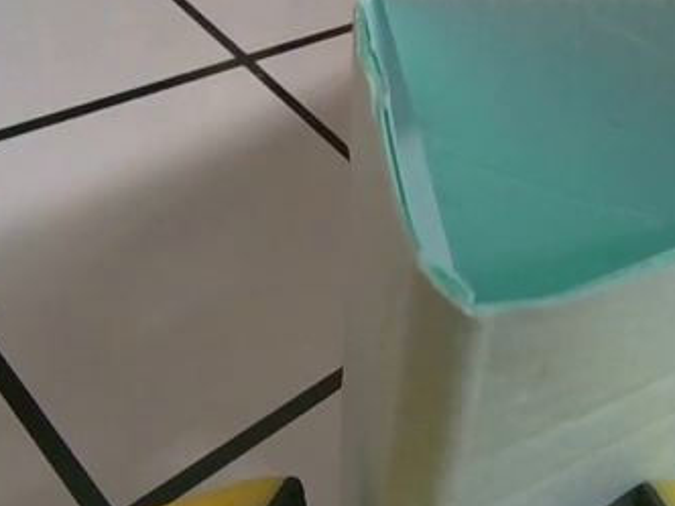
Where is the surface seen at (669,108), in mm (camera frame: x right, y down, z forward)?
(29, -13, 66)

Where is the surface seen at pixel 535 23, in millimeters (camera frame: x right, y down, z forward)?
(18, -21, 71)

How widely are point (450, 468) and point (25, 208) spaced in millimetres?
149

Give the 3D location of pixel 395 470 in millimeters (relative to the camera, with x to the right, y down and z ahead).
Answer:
(5, 19, 70)

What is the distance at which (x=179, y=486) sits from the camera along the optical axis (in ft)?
0.500

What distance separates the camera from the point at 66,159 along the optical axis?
0.664ft

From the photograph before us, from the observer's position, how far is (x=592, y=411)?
0.230ft

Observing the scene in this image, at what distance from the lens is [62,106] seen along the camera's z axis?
0.215m

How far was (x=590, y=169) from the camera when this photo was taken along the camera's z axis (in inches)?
2.81

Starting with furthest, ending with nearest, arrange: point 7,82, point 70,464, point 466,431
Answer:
1. point 7,82
2. point 70,464
3. point 466,431

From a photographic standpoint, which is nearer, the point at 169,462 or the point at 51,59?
the point at 169,462

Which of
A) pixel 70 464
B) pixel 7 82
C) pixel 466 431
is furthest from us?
pixel 7 82

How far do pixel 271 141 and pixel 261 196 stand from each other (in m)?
0.022

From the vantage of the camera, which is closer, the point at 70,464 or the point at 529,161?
the point at 529,161

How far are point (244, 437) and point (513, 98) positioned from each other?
0.106m

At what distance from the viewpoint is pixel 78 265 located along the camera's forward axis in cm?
18.2

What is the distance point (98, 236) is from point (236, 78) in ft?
0.228

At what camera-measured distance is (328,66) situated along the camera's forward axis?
24.6cm

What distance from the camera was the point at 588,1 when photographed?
0.223ft

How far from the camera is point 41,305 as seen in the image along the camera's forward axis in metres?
0.174

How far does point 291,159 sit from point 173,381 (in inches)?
2.86

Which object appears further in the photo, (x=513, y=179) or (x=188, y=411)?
(x=188, y=411)
